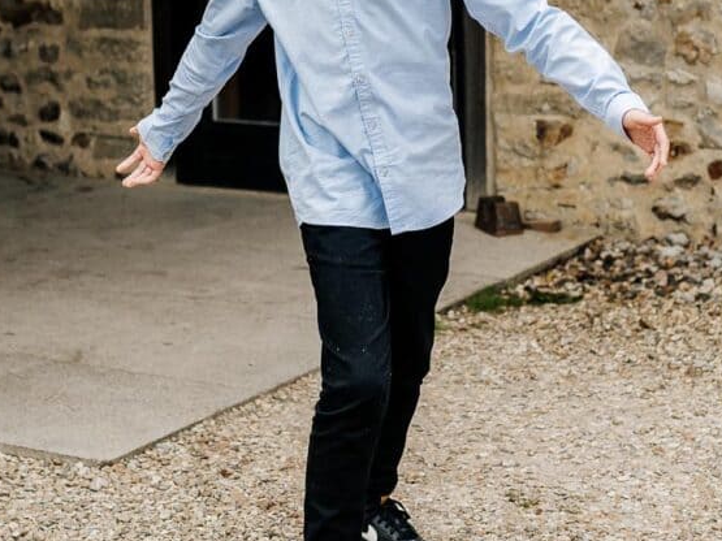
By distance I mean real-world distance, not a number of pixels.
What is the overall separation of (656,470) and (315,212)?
135 centimetres

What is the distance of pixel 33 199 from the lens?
6.72 metres

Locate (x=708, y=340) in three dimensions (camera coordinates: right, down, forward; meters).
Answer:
(0.91, 0.18, 5.01)

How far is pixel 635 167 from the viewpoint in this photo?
5.99 m

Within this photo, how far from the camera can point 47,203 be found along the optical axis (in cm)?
666

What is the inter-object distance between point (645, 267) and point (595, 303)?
42 cm

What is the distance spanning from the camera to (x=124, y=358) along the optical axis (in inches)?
189

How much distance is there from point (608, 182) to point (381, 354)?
3.21 meters

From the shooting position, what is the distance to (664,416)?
4376 millimetres

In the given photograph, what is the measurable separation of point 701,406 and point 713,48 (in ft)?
5.51

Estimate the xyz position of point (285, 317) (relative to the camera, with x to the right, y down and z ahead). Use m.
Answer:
(-0.20, 0.13, 5.18)

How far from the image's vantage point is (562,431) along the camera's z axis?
427 centimetres

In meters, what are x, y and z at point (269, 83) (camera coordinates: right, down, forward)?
(-0.32, -0.65, 6.62)

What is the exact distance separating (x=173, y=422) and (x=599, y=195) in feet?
7.21

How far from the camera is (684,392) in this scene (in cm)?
458

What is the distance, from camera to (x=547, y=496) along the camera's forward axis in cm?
384

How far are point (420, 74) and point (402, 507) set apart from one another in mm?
983

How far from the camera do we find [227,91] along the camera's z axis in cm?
673
